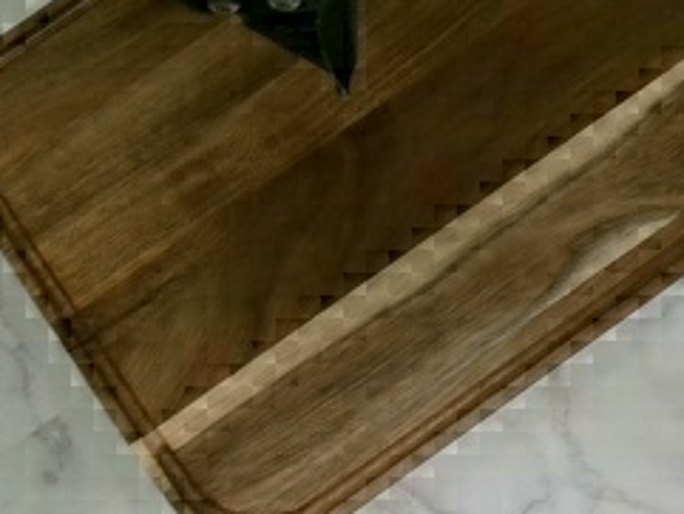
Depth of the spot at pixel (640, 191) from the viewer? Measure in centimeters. 44.0
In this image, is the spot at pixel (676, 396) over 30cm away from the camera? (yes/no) yes
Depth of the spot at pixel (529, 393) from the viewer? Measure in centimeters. 43.7
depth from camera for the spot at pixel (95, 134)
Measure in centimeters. 47.9
